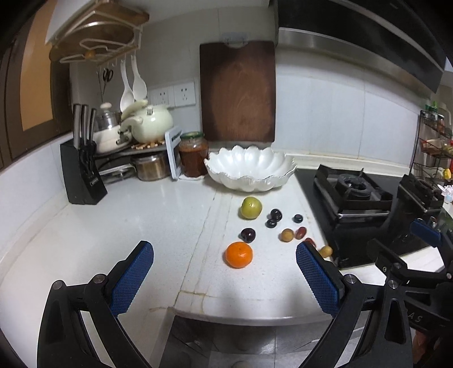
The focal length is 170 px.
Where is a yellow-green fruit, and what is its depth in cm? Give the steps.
Location: (252, 207)
Opposite edges: (247, 219), (255, 198)
Size in the image = √((255 − 247)² + (219 − 198)²) = 22 px
Actual size ≈ 4.9 cm
Depth = focal length × actual size / size in the image = 170 × 4.9 / 22 = 37.9 cm
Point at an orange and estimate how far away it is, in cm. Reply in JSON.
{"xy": [238, 253], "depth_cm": 26.7}
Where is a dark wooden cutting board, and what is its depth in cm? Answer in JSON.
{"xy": [236, 78], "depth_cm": 51.3}
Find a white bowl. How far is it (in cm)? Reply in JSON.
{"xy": [252, 169], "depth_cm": 61.6}
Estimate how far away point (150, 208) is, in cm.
44.5
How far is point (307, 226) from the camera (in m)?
0.352
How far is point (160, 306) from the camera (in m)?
0.210
